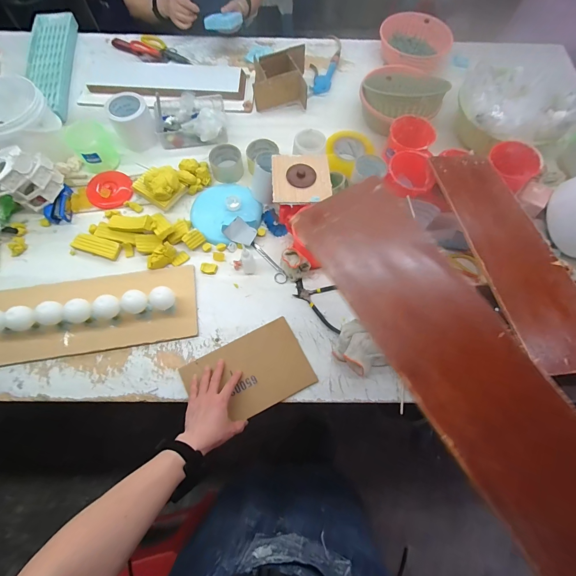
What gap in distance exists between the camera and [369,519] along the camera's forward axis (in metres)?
1.253

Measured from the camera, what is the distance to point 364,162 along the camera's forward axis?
0.778 m

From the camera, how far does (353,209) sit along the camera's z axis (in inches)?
16.66

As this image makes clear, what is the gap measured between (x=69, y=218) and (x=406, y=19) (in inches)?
48.74

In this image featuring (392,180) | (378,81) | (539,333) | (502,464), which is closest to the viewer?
(502,464)

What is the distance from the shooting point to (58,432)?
1.386 meters

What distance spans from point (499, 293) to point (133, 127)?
0.956 metres

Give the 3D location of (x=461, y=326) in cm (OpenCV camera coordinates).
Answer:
(21.2, 4.6, 37.2)

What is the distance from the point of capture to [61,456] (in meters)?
1.375

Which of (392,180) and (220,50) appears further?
(220,50)

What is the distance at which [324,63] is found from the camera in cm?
102.5

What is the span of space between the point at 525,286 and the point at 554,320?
71 mm

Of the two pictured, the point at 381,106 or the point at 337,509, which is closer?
the point at 337,509

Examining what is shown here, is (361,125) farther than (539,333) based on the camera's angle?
Yes

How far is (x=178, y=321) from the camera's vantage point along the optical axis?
0.695 meters

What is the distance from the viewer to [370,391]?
0.653 metres

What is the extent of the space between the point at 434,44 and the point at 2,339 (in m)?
1.534

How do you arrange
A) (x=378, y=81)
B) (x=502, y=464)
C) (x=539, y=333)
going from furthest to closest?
(x=378, y=81)
(x=539, y=333)
(x=502, y=464)

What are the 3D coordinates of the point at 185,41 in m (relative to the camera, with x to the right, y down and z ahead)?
(-0.353, -0.845, 1.043)

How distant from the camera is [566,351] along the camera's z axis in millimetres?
477

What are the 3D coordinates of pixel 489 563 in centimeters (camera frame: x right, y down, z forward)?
(77.4, 105.7, 116.6)

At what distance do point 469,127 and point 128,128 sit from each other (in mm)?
988

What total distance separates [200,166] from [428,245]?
25.58 inches
